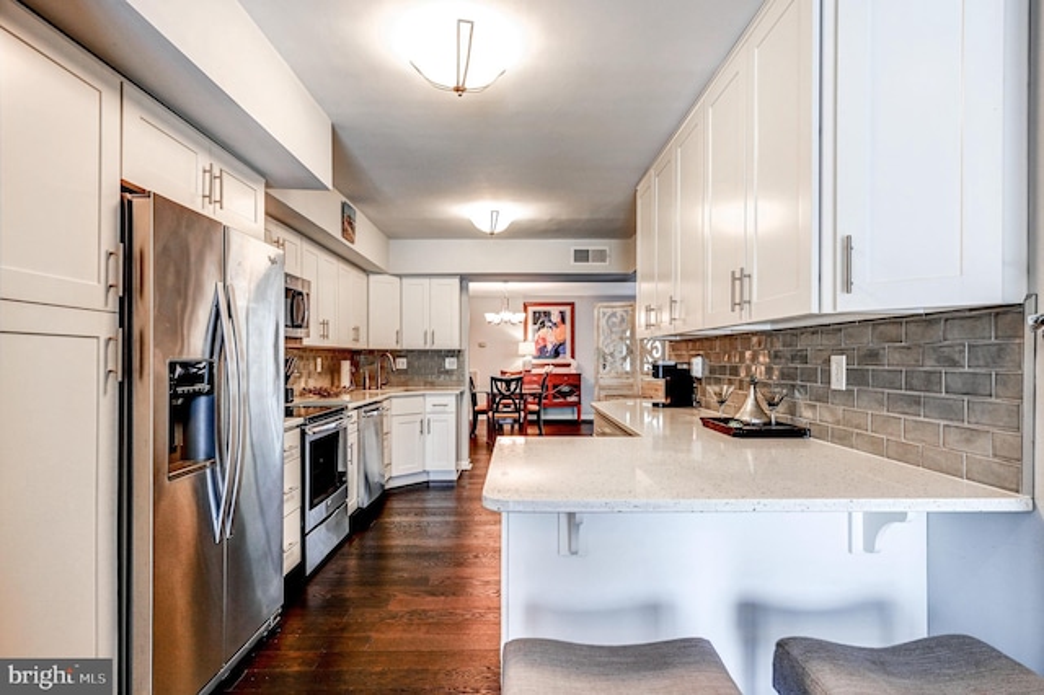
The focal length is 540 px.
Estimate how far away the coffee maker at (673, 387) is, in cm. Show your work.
Endpoints: (673, 361), (673, 407)
Real size ≈ 29.1 cm
Size in the image = 407 - 361 = 46 px
Depth = focal length * real size / size in the image = 540 * 29.1 / 46 = 341.6 cm
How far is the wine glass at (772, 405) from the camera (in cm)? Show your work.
Endpoints: (772, 382), (772, 425)
Real size ≈ 18.1 cm
Size in the image = 425 - 382 = 43 px
Depth = focal length * real size / size in the image = 540 * 18.1 / 43 = 227.3 cm
